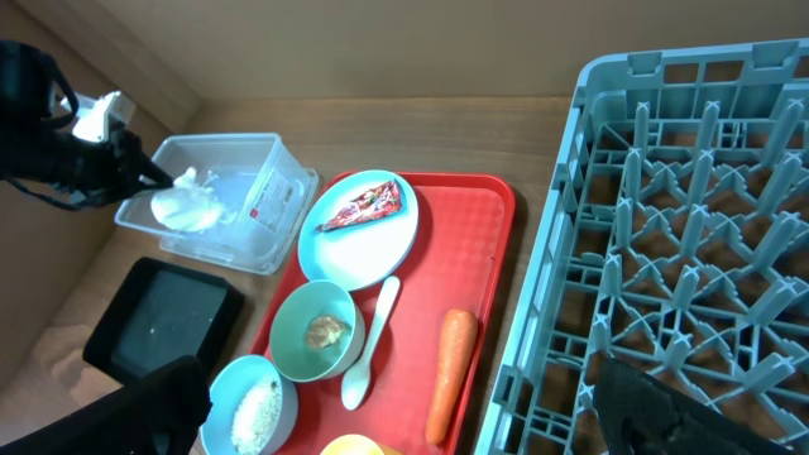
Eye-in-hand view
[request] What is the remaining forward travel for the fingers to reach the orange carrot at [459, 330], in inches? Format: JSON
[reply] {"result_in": 10.1}
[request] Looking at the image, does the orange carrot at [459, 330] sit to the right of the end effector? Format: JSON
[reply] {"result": true}
